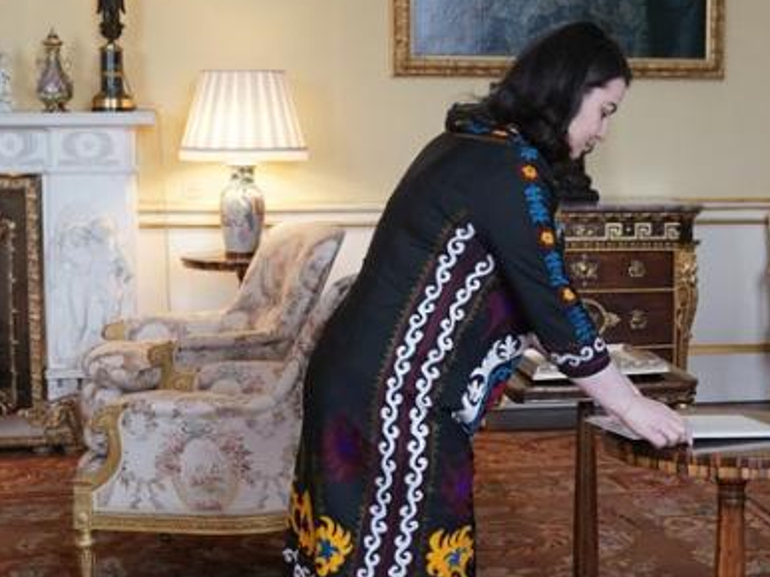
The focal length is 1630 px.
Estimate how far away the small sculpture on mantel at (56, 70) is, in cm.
713.3
